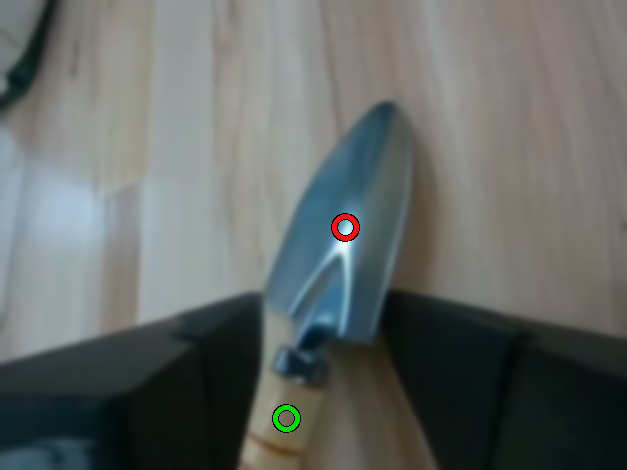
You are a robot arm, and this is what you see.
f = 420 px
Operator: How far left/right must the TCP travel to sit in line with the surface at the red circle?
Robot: 0.4 cm to the right.
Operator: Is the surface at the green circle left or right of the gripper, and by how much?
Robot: 1.1 cm to the left.
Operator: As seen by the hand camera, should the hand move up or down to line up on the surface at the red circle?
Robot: Up.
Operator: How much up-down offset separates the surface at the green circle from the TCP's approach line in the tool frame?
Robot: 2.2 cm down.
